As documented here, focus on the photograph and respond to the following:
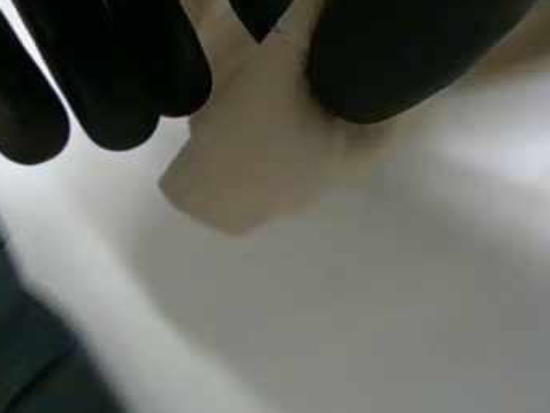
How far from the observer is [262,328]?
0.170m

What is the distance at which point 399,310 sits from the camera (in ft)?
0.509

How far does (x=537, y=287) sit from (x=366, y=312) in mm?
38

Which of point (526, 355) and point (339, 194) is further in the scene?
point (339, 194)

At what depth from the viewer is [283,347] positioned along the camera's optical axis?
0.165 metres

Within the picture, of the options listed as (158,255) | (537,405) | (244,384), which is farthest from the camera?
(158,255)

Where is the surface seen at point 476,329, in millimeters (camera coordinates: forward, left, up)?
(145, -43, -26)

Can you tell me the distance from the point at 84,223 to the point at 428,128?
122 mm

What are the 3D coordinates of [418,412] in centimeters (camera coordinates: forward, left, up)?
(14.4, -3.0, -4.4)

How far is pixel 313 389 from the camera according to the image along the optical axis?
157mm

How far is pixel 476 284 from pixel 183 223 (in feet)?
0.295

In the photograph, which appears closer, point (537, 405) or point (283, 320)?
point (537, 405)

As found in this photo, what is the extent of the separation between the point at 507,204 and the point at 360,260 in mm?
37

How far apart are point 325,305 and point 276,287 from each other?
0.015 metres

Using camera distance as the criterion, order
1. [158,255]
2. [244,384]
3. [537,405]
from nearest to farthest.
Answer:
[537,405]
[244,384]
[158,255]

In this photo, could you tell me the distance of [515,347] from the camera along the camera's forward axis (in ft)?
0.460

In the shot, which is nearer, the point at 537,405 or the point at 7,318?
the point at 537,405

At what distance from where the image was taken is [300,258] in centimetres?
17.4

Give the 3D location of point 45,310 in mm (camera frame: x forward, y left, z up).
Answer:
(192, 71, -33)

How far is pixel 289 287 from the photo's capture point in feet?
0.562

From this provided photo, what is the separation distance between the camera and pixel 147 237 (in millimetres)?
204

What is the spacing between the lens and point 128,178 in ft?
0.728
